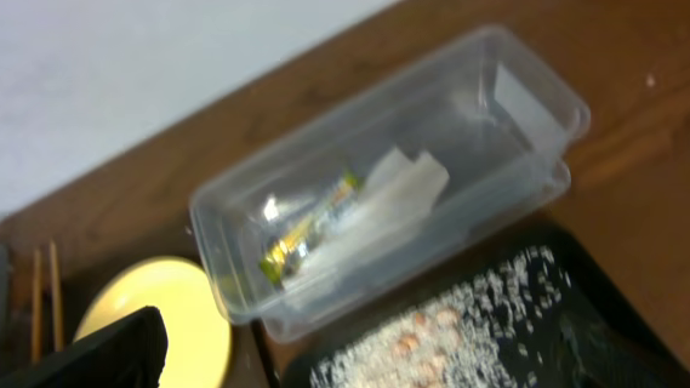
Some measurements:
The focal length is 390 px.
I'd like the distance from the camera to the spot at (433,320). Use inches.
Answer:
13.5
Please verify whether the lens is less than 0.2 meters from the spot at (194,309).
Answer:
no
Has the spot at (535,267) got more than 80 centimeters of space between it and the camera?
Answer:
no
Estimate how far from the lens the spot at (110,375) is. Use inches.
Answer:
3.0
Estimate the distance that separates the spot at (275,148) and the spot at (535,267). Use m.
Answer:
0.252
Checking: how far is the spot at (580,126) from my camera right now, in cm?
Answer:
28.3
